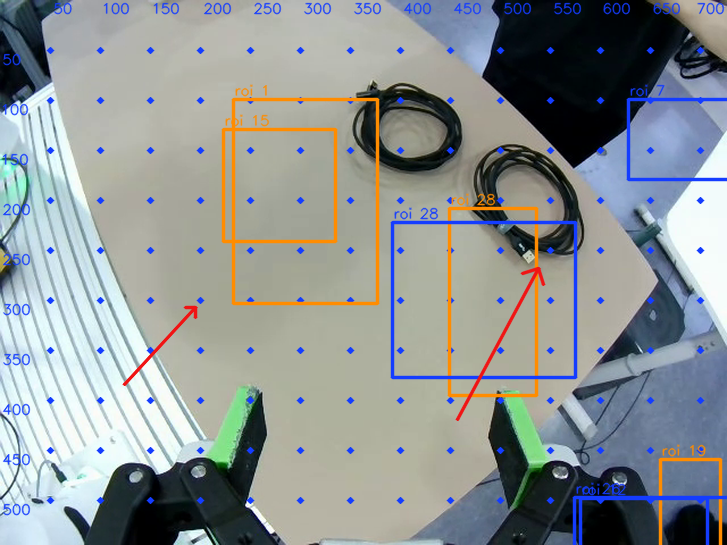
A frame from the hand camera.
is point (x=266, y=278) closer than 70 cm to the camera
Yes.
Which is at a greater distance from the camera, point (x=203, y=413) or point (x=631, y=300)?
Point (x=631, y=300).
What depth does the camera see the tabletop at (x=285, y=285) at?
44.3 cm.
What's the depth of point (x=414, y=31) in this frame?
60.7 cm.
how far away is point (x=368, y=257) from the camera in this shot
46.4 cm.
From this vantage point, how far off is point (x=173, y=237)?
44.7 cm.
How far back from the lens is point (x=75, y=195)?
60.1 cm.
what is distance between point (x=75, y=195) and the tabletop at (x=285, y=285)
49.4 cm.
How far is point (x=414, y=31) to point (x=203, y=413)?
66.0 cm.
